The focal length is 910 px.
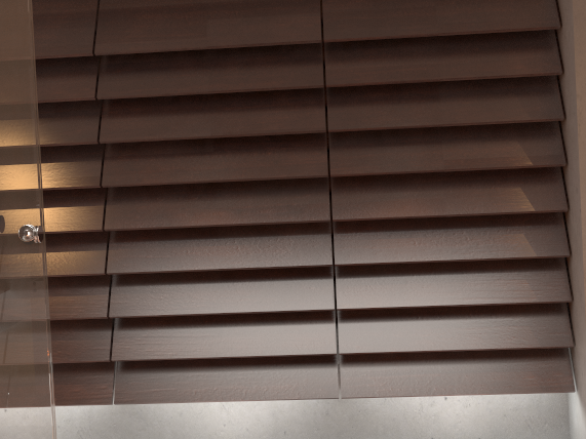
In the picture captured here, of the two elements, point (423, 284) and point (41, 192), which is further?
point (423, 284)

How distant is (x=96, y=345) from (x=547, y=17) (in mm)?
2370

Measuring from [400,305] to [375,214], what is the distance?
15.6 inches

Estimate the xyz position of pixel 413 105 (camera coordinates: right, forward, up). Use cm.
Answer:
(51, 384, 48)

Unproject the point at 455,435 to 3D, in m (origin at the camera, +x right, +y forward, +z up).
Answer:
(0.71, 4.10, -0.95)

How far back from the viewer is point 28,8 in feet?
7.54

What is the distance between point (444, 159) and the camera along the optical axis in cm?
383

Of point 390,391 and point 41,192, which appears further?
point 390,391

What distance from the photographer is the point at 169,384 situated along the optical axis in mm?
4004

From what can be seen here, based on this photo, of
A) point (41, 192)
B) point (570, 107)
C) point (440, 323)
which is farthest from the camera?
point (440, 323)

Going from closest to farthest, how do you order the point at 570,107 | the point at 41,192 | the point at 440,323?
the point at 41,192 < the point at 570,107 < the point at 440,323

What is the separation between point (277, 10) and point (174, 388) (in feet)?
5.55

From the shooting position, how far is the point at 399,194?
3.88m

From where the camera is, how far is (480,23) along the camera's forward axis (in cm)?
376

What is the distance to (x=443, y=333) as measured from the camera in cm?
391

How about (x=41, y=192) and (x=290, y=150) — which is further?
(x=290, y=150)

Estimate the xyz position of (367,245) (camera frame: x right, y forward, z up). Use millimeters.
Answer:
(318, 3898, -110)

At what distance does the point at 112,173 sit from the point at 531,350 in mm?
1947

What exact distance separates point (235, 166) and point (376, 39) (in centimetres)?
80

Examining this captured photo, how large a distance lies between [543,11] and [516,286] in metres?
1.15

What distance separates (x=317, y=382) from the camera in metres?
3.96

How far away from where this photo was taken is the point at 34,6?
3964mm

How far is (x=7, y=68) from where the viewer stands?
2.14 m
